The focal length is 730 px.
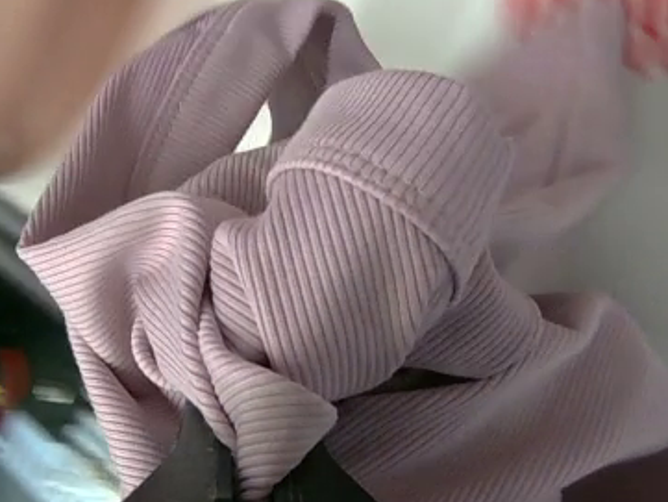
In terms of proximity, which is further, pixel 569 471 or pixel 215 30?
pixel 215 30

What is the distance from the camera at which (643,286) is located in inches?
11.15

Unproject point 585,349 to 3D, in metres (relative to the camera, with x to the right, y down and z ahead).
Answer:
(0.050, 0.020, 0.149)

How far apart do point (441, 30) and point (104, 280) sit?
229 millimetres

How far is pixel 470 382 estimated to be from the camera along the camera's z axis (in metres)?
0.135

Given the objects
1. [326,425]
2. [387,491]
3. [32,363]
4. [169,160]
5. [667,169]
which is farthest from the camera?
[32,363]

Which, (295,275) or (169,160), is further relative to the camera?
(169,160)

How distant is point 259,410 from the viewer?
103 millimetres

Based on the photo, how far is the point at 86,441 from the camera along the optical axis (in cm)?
42.2

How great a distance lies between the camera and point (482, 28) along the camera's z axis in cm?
31.1

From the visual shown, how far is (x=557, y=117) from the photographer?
0.919ft

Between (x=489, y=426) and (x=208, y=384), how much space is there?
5.7 cm

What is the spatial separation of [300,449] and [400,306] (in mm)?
29

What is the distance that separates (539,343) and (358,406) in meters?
0.038

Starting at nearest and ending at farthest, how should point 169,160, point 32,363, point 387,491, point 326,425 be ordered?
point 326,425 < point 387,491 < point 169,160 < point 32,363

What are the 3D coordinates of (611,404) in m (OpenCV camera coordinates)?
(0.056, 0.031, 0.149)

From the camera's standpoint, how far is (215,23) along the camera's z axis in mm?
163

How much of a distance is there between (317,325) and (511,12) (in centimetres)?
22.9

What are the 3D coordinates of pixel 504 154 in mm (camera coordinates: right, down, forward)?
(29, -16, 130)

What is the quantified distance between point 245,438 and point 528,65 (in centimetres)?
23.2

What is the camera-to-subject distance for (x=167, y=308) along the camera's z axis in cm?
11.9

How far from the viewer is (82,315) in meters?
0.133

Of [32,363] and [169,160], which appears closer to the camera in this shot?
[169,160]
